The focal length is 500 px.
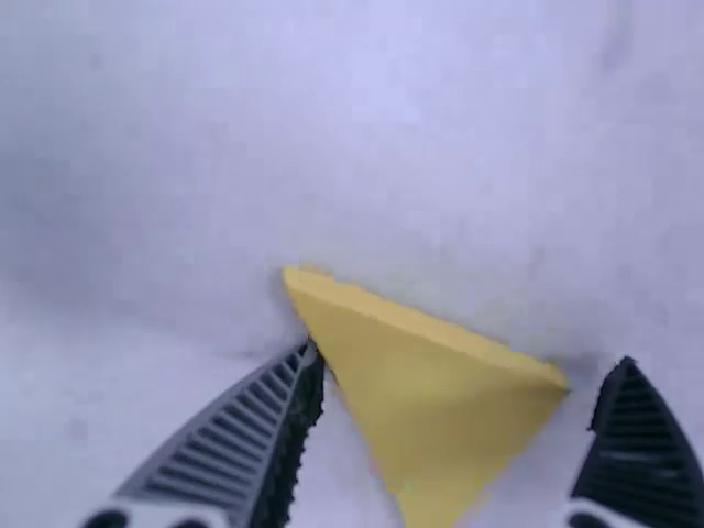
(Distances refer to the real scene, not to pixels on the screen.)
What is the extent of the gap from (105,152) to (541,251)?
94mm

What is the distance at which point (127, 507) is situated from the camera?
7.5cm

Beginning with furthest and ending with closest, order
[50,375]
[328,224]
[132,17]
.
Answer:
[50,375] → [328,224] → [132,17]

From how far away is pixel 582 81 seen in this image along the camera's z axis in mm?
93

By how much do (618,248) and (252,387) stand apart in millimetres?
84

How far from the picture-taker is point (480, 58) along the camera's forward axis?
9.2cm

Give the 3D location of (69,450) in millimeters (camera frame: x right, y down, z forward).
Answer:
(-81, 53, 143)

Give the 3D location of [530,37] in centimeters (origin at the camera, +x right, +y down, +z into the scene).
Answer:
(3.2, -4.1, 9.0)

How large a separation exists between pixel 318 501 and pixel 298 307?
2.84 inches

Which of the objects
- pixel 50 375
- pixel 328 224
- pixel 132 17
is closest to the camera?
pixel 132 17

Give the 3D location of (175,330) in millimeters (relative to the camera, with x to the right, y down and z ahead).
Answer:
(-43, 16, 123)

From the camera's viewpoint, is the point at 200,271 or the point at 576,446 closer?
the point at 200,271

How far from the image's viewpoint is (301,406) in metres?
0.106

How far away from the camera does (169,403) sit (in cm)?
13.4

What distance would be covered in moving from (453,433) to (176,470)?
0.228 feet

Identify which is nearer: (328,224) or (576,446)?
(328,224)

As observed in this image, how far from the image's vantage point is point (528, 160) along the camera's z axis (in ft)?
0.329

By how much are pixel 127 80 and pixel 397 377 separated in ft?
0.280

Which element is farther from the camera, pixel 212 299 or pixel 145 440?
pixel 145 440

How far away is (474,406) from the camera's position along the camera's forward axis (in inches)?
4.76

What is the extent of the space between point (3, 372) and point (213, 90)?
9.5 centimetres

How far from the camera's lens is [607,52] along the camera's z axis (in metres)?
0.091

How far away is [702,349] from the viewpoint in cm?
11.8
